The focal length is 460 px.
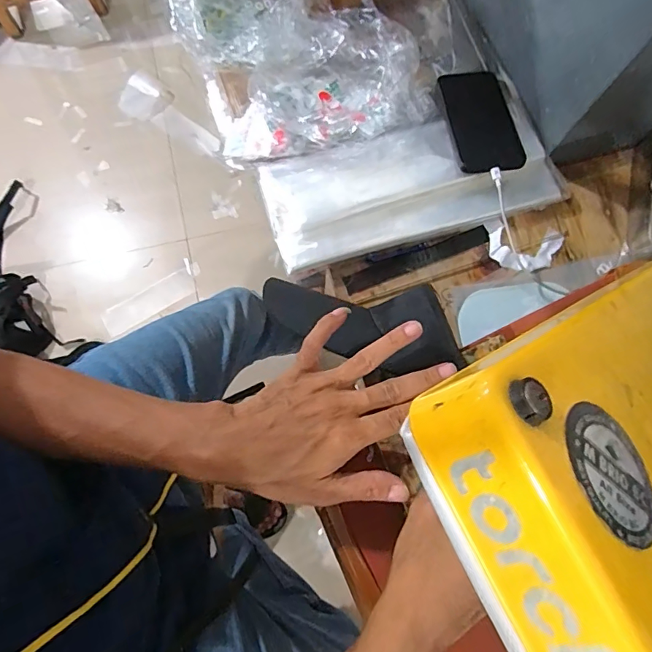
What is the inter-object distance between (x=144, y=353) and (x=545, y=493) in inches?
22.44

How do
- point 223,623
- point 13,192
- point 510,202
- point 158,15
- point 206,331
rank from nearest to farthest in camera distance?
1. point 223,623
2. point 510,202
3. point 206,331
4. point 13,192
5. point 158,15

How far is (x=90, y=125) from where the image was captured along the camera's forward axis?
147.9 centimetres

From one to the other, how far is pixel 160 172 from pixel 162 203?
9.8 centimetres

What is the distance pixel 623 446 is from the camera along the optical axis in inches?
5.95

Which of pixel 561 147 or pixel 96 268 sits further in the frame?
pixel 96 268

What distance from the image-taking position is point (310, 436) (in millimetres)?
334

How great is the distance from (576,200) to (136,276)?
117.1 cm

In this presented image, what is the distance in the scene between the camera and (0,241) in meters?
1.361

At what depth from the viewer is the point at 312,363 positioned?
366mm

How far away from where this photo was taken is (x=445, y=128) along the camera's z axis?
592 mm

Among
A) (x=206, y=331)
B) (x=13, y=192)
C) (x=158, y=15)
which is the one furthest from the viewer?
(x=158, y=15)

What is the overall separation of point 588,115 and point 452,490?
54.1 centimetres

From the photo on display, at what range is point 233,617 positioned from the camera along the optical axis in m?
0.532

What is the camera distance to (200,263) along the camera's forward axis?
142.3cm

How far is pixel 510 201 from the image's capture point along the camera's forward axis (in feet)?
1.901

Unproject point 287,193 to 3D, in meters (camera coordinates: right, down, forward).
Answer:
(-0.047, -0.160, 0.557)

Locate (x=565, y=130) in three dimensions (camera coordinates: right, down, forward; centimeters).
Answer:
(28.1, -23.0, 54.3)

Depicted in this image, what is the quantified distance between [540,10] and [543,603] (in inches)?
24.93

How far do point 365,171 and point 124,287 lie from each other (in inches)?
39.69

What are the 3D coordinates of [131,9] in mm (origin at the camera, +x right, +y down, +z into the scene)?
(-669, -1085, 1585)

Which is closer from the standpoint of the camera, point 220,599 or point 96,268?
point 220,599

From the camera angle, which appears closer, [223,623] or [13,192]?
[223,623]
